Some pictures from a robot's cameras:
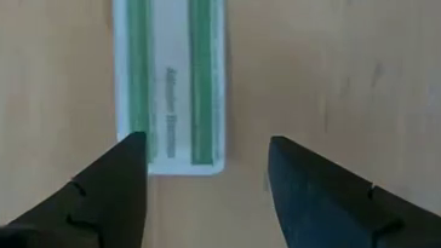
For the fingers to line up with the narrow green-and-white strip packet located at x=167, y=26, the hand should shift 13 mm to the left.
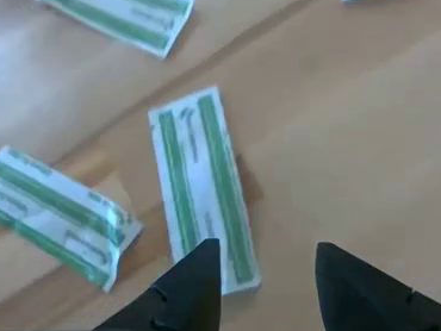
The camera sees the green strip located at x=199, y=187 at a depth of 166 mm.
